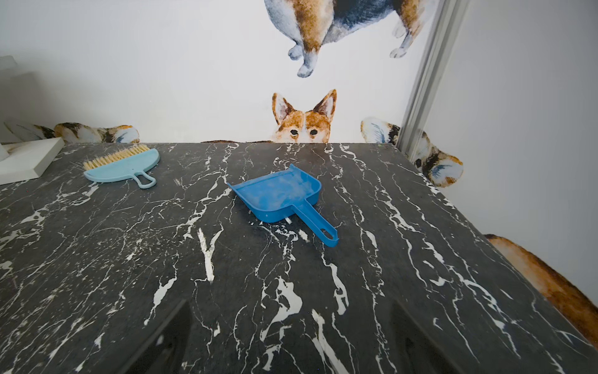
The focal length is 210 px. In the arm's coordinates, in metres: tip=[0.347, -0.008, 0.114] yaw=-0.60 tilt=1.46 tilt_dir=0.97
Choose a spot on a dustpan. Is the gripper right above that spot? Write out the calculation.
Dustpan: pixel (279, 195)
Going straight down, the gripper lands: below the image
Error right in the image ≈ -0.018 m
Error up in the image ≈ 0.214 m
Image right, in the arm's axes = (cos(yaw), sin(yaw)) = (cos(-0.60), sin(-0.60)) = (0.825, -0.565)
Image up, in the arm's axes = (-sin(yaw), cos(yaw)) = (0.565, 0.825)
Move = error right · image right + error up · image up = -0.018 · (0.825, -0.565) + 0.214 · (0.565, 0.825) = (0.106, 0.187) m
Target = tip + move = (0.347, -0.008) + (0.106, 0.187) = (0.453, 0.179) m
Length of the move = √(0.106² + 0.187²) = 0.215 m
Lined up (within 0.02 m)? 0.215 ≥ 0.02, so no
